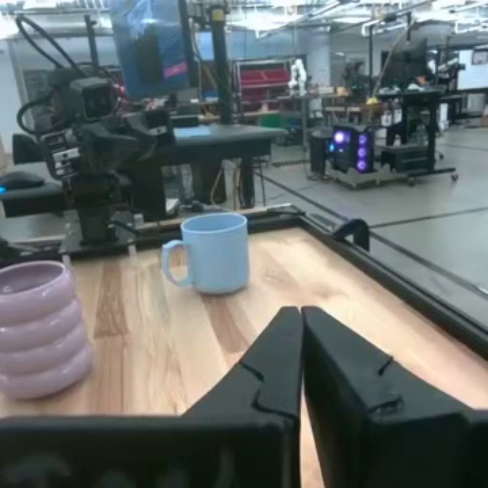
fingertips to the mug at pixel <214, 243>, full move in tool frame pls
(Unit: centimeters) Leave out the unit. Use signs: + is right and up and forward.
[-6.4, -13.3, 41.5]
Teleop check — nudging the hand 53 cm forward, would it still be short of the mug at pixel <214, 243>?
No
